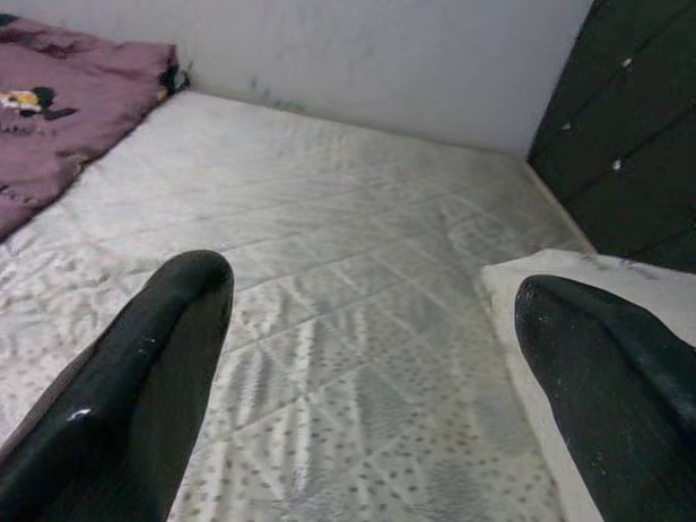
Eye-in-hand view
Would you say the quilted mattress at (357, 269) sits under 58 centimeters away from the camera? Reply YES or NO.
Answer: NO.
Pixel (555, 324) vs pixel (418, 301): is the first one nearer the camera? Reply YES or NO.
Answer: YES.
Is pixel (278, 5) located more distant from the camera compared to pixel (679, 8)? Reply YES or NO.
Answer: YES.
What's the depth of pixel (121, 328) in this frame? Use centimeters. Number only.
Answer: 7.0
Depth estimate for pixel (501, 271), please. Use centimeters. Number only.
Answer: 72.6
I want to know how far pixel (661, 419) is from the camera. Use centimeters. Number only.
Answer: 6.2
